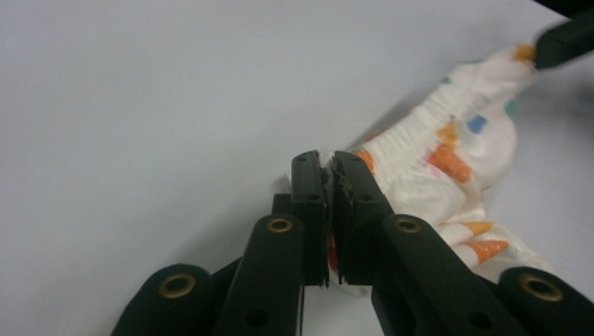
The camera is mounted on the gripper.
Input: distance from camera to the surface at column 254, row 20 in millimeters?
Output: 259
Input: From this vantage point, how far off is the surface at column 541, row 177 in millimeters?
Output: 227
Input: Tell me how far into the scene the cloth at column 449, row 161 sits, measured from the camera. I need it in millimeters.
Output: 154
